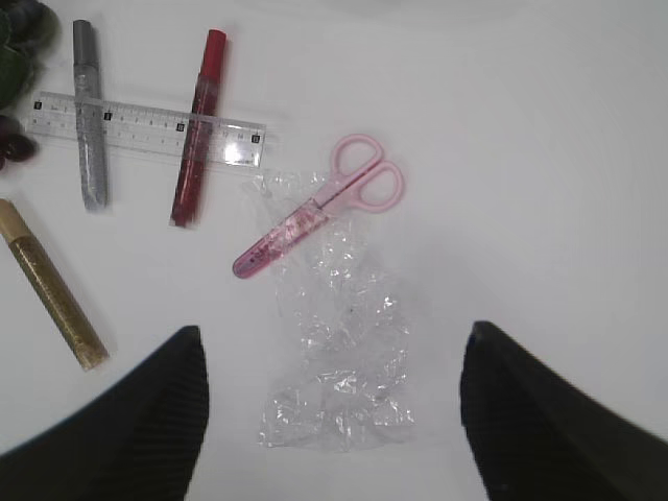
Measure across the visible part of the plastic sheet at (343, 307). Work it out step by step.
Physical size ≈ 14.3 cm
Opposite edges: (334, 450), (350, 217)
Apparent size = √((350 − 334)² + (450 − 217)²) = 234 px
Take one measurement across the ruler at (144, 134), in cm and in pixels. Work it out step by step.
Physical size ≈ 2.9 cm
Opposite edges: (142, 152), (149, 108)
Apparent size = √((149 − 142)² + (152 − 108)²) = 45 px
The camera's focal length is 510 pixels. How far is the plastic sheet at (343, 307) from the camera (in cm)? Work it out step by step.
Distance from the camera = focal length × physical size ÷ apparent size = 510 × 14.3 ÷ 234 = 31.2 cm
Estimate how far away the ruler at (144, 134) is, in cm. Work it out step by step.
Distance from the camera = focal length × physical size ÷ apparent size = 510 × 2.9 ÷ 45 = 32.9 cm
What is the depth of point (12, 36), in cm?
33.3
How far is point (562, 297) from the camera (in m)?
0.305
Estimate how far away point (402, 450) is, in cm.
30.8
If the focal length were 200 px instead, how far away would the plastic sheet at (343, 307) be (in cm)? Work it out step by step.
Distance from the camera = focal length × physical size ÷ apparent size = 200 × 14.3 ÷ 234 = 12.2 cm
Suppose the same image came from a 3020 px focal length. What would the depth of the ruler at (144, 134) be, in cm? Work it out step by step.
Distance from the camera = focal length × physical size ÷ apparent size = 3020 × 2.9 ÷ 45 = 194.6 cm
